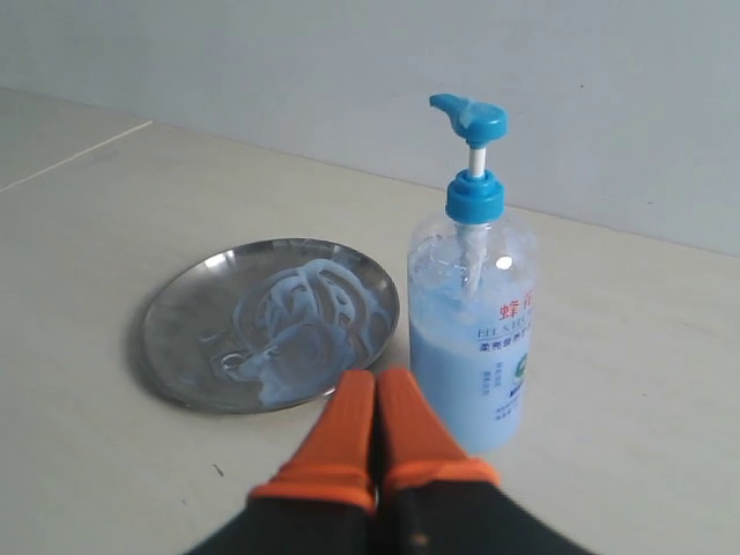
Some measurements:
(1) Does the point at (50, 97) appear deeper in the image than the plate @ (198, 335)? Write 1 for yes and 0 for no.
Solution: 1
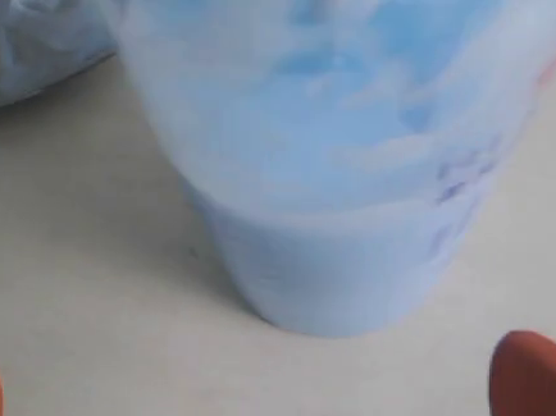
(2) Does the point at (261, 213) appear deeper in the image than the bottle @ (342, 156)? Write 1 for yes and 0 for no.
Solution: 1
